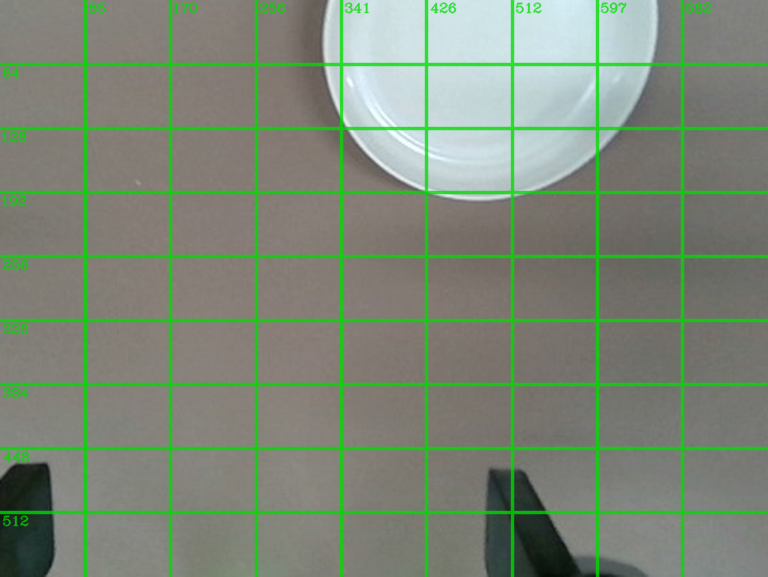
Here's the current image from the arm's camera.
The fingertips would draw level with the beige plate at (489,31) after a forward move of 309 mm.
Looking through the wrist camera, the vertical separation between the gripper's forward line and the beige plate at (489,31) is 138 mm up.
